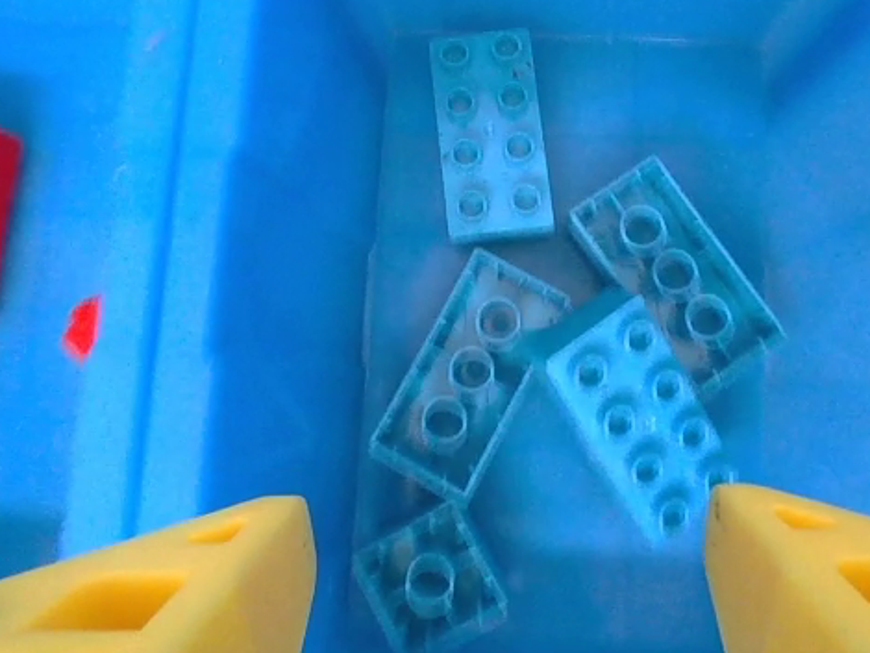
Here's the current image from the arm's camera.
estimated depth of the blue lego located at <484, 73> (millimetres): 220
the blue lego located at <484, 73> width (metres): 0.031
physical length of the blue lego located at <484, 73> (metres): 0.063
